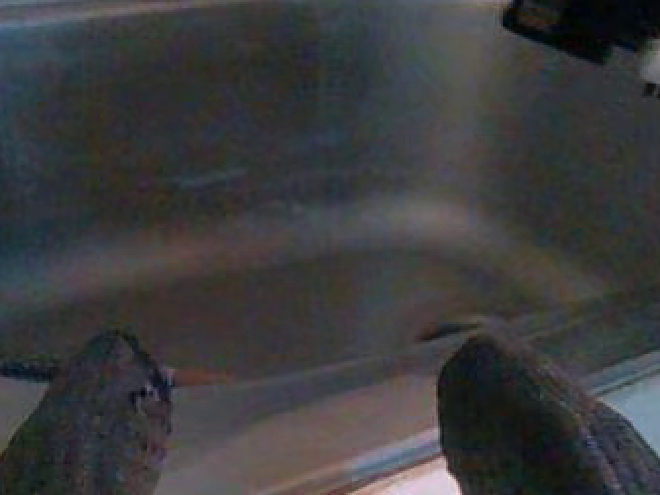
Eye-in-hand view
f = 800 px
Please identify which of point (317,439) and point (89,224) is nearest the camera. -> Point (317,439)
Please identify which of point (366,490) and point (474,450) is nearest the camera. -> Point (474,450)
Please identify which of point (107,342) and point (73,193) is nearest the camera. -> Point (107,342)
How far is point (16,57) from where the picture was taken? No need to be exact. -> 17 inches
